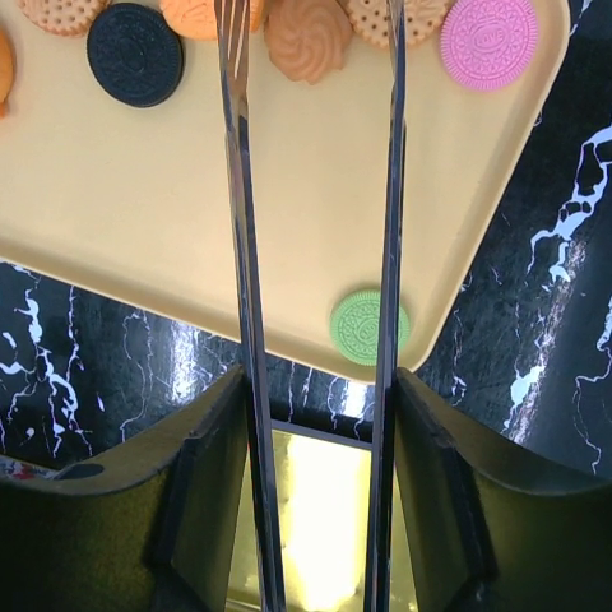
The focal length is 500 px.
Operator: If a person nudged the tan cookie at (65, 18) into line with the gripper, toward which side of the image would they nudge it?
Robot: right
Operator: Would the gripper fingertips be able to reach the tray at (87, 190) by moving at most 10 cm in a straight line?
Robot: no
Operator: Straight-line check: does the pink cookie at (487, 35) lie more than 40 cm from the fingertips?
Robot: no
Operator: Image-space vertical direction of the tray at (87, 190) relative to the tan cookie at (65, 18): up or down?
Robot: down
